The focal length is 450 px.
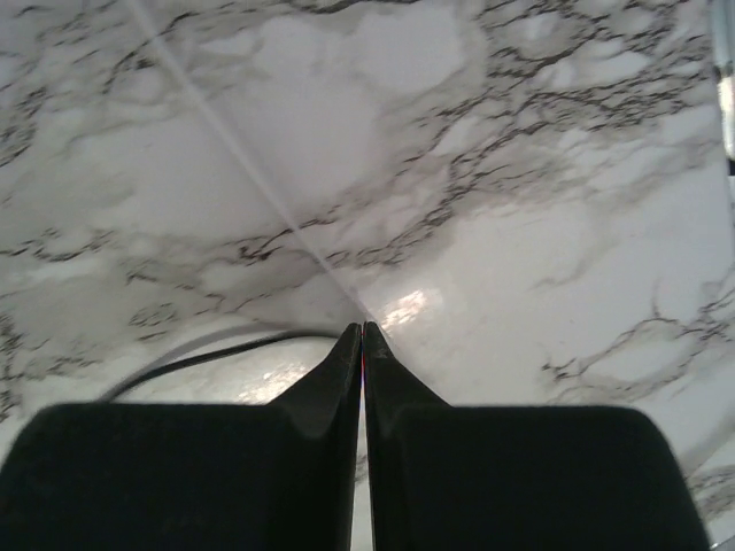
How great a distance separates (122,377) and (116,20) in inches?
4.01

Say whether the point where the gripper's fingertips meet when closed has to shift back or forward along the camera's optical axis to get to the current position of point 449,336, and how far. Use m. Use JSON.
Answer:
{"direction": "forward", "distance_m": 0.019}

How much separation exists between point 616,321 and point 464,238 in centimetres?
8.4

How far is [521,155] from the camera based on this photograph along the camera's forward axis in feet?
0.483

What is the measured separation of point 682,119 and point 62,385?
22.5cm

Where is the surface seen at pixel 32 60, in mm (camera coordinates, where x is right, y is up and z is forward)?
(-81, 52, 107)

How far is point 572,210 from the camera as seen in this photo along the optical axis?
0.160 meters

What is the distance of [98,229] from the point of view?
4.90 inches

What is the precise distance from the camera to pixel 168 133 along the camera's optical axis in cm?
12.0

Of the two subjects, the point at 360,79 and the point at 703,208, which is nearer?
the point at 360,79

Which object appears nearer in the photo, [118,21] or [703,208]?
[118,21]

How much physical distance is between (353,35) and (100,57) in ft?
0.210

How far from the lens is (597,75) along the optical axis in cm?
14.3

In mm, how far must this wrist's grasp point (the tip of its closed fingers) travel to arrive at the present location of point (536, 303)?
74

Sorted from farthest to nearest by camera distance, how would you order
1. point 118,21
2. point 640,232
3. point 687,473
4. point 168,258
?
point 687,473, point 640,232, point 168,258, point 118,21

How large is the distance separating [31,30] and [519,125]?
0.133 metres

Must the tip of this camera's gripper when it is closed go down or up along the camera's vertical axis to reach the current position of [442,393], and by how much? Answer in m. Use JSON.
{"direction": "down", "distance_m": 0.028}

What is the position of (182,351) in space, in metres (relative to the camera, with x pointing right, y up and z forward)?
(-0.060, -0.024, 0.145)

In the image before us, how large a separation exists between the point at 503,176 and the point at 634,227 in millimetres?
62

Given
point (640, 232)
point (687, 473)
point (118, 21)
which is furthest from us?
point (687, 473)

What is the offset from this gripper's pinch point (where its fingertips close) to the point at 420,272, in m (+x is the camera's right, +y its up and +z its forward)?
(0.023, 0.020, 0.006)

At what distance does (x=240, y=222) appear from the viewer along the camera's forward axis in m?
0.133

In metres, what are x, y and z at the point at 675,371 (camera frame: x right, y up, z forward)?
(0.142, -0.043, 0.208)

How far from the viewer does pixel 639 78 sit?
0.482ft

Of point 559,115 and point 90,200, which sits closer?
point 90,200

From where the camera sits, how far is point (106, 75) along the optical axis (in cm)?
11.1

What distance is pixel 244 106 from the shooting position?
12.2cm
